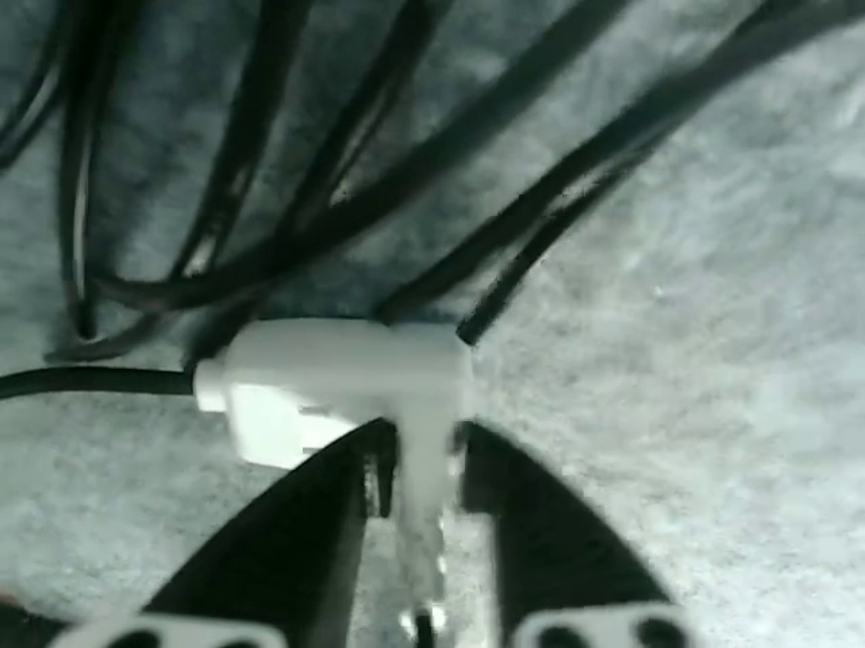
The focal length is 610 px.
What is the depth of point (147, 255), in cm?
10.7
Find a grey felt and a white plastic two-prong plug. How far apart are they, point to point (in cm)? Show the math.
Grey felt: pixel (677, 357), depth ≈ 12.2 cm
White plastic two-prong plug: pixel (295, 384), depth ≈ 12.3 cm
Gap across the image ≈ 7.7 cm
Depth gap = 12.3 - 12.2 = 0.1 cm
Total distance = sqrt(gap across the image^2 + depth gap^2) = sqrt(7.7^2 + 0.1^2) = 7.7 cm
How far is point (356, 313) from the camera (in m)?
0.117
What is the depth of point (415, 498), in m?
0.124
